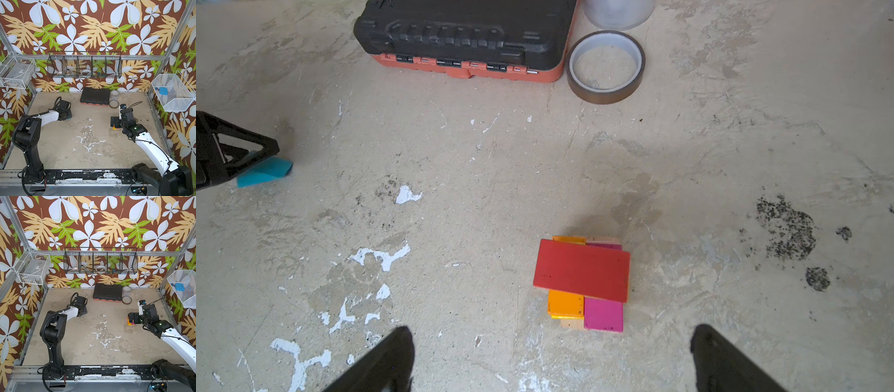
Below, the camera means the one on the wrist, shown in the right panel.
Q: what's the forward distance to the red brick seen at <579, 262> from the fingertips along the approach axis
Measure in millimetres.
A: 82 mm
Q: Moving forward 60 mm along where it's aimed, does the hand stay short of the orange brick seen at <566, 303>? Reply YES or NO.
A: YES
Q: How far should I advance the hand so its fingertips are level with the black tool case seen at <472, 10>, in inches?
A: 12.4 in
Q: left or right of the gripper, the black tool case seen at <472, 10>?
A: Left
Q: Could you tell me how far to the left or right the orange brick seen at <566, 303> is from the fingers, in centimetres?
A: 1.4 cm right
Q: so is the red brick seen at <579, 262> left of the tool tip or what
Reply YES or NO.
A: NO
